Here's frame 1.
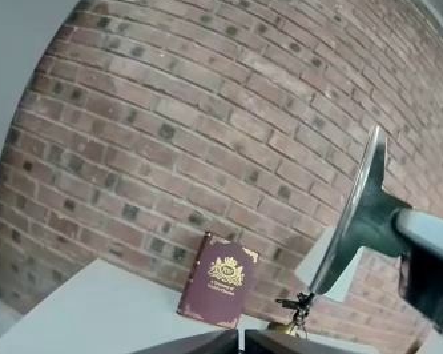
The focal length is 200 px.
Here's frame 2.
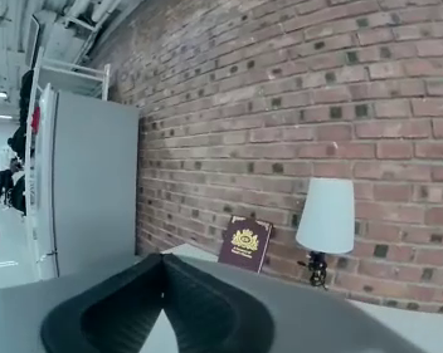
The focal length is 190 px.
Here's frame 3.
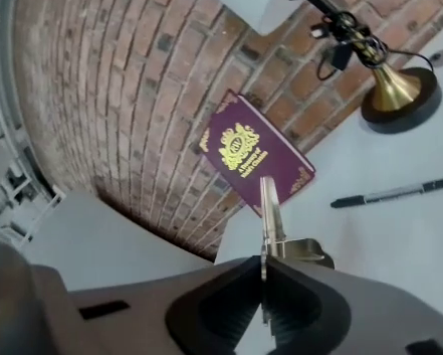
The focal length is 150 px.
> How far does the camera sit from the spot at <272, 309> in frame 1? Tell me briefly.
55.5 cm or so.
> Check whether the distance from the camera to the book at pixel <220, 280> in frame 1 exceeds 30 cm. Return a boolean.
true
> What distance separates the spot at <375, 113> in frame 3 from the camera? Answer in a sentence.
Its depth is about 13.6 cm.
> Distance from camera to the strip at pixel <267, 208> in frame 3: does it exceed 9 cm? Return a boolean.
true
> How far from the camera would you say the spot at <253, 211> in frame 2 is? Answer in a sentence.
I'd say 75.5 cm.
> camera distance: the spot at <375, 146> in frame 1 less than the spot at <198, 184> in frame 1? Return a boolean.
true
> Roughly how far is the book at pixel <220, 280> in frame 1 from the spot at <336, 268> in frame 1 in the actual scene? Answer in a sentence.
The distance is about 36.6 cm.
